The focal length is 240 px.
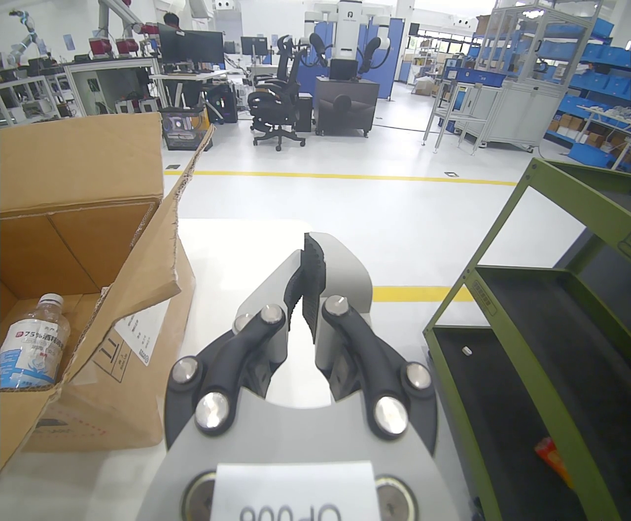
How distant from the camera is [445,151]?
3006 mm

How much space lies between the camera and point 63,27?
347.0 centimetres

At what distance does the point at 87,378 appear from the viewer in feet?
0.513

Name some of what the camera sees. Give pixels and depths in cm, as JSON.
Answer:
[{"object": "olive-green metal cart", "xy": [517, 296], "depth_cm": 60.7}]

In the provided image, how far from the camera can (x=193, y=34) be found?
257.5cm

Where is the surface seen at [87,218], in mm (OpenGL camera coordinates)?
(-284, 45, -301)

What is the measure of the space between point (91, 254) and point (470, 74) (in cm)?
389.2

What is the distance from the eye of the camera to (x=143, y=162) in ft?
1.005

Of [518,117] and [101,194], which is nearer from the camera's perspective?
[101,194]

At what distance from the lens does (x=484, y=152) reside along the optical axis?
9.992 ft

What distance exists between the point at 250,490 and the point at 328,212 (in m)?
1.778

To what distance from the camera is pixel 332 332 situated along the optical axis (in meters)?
0.085

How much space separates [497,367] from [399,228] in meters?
1.042

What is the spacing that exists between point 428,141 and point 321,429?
13.244ft

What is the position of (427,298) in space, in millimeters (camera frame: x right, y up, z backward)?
(622, -229, -1168)

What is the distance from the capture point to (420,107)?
4593 millimetres

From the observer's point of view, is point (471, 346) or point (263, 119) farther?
point (263, 119)

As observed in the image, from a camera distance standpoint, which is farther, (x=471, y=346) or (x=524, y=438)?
(x=471, y=346)
